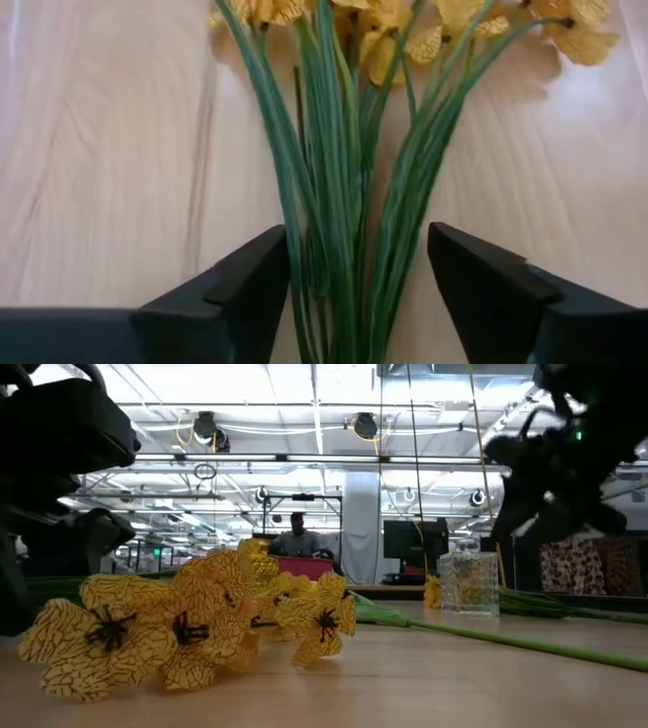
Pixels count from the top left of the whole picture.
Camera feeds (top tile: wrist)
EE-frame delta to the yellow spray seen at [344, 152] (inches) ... left by 0, up by 1 and forward by 0
